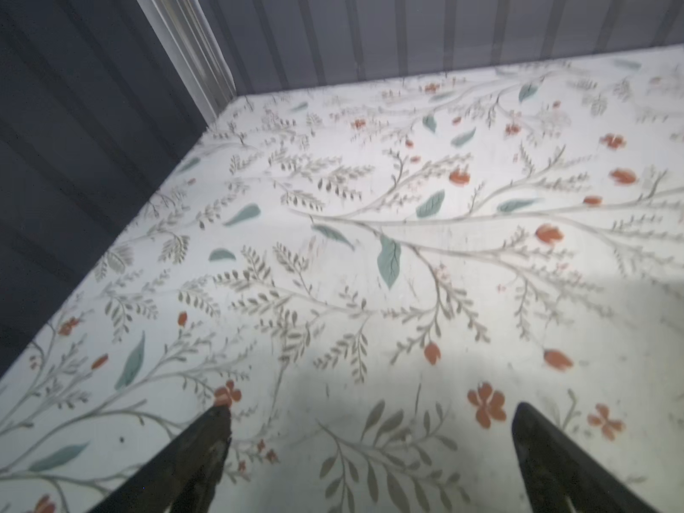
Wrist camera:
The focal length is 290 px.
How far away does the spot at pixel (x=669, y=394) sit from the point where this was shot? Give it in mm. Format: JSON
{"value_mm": 107}
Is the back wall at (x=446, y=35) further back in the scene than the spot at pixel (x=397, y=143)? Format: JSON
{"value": true}
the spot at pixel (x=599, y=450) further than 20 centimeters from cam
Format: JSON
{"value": false}
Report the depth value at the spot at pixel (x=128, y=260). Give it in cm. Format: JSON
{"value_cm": 24.1}
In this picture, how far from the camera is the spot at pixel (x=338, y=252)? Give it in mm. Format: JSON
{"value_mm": 196}
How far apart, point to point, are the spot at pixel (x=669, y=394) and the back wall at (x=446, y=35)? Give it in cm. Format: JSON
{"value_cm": 37.6}
